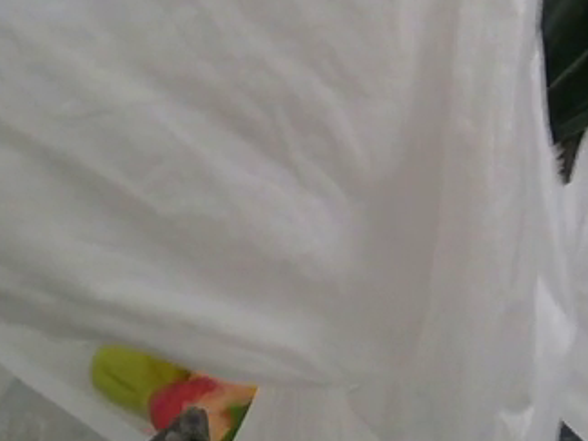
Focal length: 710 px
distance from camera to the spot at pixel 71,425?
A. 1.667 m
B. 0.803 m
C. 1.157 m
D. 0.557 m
D
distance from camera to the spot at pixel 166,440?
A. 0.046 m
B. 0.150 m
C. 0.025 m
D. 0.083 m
D
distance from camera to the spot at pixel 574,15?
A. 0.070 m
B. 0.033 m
A
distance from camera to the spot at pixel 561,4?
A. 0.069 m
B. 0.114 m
A
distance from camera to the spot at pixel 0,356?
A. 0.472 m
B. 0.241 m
A
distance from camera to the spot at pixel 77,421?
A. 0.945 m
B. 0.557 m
B
